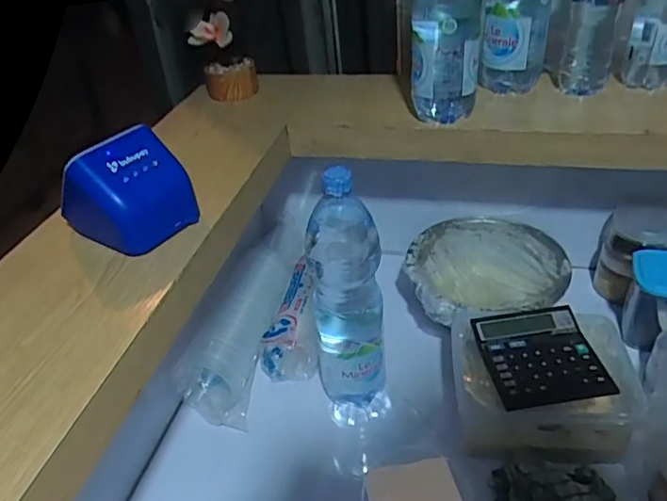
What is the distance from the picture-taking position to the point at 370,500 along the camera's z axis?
482 mm

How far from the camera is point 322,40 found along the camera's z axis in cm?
87.7

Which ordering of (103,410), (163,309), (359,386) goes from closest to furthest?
(103,410) → (163,309) → (359,386)

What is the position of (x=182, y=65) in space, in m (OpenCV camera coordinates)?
(-0.268, -0.328, 0.966)

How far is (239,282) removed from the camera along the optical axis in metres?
0.787

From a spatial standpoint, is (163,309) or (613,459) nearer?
(163,309)

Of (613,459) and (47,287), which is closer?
(47,287)

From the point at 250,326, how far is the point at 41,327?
32.4 cm

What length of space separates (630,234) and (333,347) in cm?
49.1

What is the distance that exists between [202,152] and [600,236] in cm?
64.7

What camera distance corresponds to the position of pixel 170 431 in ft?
2.370

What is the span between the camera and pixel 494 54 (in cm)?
72.2

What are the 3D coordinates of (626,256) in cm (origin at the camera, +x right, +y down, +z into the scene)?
(43.4, 0.9, 81.0)

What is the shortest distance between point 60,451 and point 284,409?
392 millimetres

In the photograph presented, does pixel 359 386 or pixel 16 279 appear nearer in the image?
pixel 16 279

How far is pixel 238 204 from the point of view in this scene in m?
0.641

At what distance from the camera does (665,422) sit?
0.518 metres

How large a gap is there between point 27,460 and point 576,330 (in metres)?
0.586

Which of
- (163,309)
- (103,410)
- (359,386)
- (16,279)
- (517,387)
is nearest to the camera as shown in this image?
(103,410)

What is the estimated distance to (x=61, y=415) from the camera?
0.389 meters

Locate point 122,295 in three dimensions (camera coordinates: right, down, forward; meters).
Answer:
(-0.194, 0.041, 0.501)

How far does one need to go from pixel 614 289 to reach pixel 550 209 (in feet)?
0.506

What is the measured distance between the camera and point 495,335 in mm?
664
